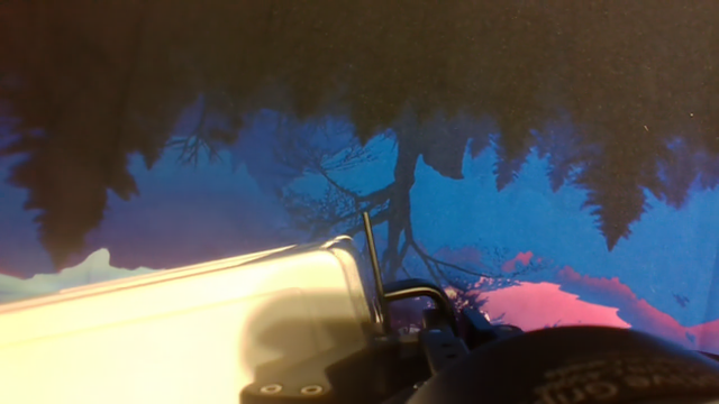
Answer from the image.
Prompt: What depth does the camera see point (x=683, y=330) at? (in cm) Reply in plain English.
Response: Point (x=683, y=330) has a depth from the camera of 37.1 cm.

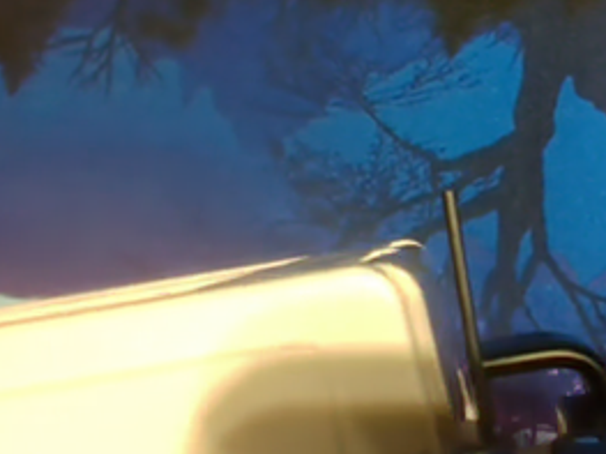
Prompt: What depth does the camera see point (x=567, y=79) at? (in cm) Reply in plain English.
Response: Point (x=567, y=79) has a depth from the camera of 36.5 cm.

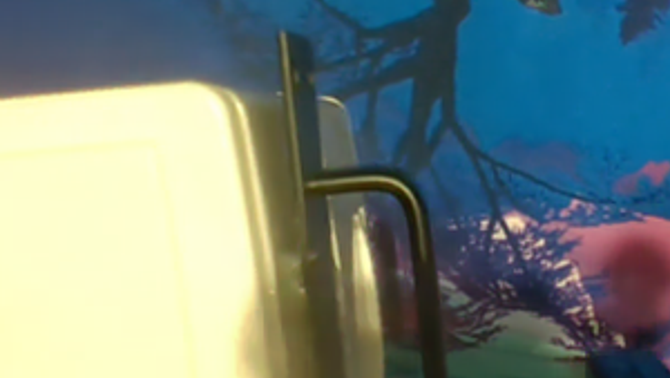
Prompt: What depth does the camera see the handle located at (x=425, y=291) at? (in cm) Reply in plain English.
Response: The handle located at (x=425, y=291) has a depth from the camera of 24.1 cm.

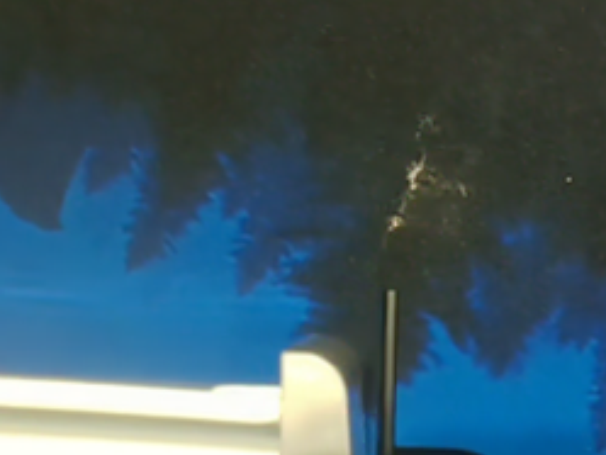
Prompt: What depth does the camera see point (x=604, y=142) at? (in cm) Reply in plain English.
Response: Point (x=604, y=142) has a depth from the camera of 36.9 cm.

